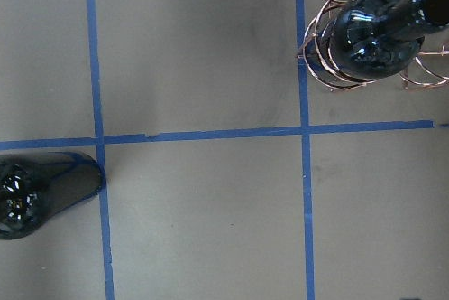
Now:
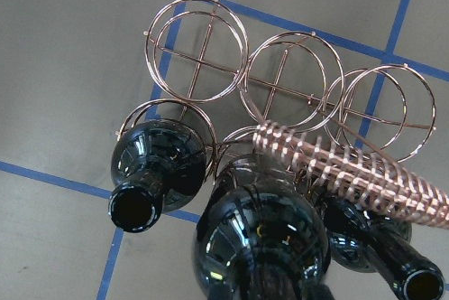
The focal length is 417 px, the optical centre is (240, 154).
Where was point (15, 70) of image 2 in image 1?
[172, 45]
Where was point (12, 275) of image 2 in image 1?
[222, 235]
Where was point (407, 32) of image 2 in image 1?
out of view
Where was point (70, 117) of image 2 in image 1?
[231, 71]
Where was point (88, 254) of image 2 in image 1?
[285, 193]
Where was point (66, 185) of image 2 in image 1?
[246, 135]
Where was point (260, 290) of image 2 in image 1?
moved
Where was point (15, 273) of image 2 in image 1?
[225, 232]
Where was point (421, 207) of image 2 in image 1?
out of view
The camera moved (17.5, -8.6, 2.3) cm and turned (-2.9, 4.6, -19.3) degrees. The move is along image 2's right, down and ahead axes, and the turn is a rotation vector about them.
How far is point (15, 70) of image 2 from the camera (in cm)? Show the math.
In image 1: (172, 45)
Lens distortion: small
With the camera's turn undone = (172, 45) rotated by (2.9, -4.6, 19.3) degrees = (181, -2)
Shift in x = 181 − 15 = 166 px
Pixels from centre = 181 − 240 = -59 px
Depth = (focal length × move right − pixels from centre × move ahead) / shift = (417 × 17.5 − (-59) × 2.3) / 166 = (7297.5 − (-135.7)) / 166 = 7433.2 / 166 = 44.8 cm
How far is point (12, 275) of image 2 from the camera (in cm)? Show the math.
In image 1: (222, 235)
Lens distortion: small
With the camera's turn undone = (222, 235) rotated by (2.9, -4.6, 19.3) degrees = (167, 198)
Shift in x = 167 − 12 = 155 px
Pixels from centre = 167 − 240 = -73 px
Depth = (focal length × move right − pixels from centre × move ahead) / shift = (417 × 17.5 − (-73) × 2.3) / 155 = (7297.5 − (-167.9)) / 155 = 7465.4 / 155 = 48.2 cm
